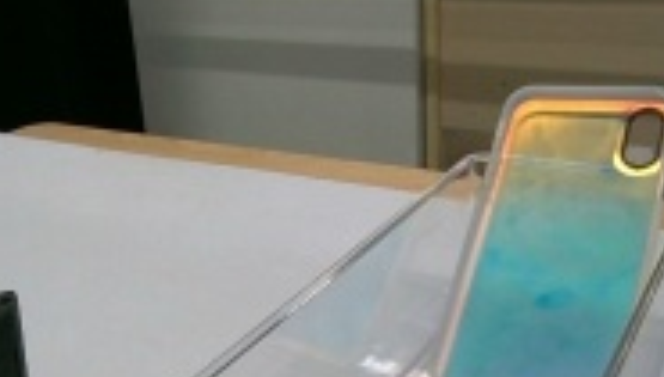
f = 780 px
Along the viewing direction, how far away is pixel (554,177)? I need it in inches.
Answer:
13.3
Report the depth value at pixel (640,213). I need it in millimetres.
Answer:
314
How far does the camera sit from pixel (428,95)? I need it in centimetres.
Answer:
165.4
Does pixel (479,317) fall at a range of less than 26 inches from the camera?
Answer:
yes
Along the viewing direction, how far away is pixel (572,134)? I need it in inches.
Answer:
13.5
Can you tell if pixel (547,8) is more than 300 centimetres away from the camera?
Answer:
no
